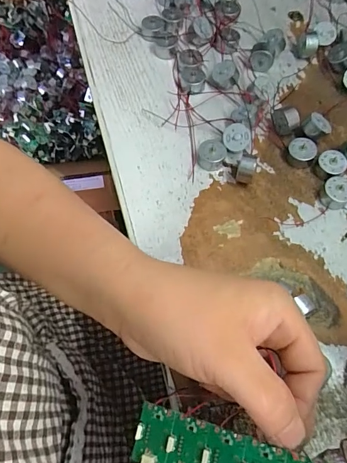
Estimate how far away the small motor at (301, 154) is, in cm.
31.3
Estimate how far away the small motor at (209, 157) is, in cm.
31.2
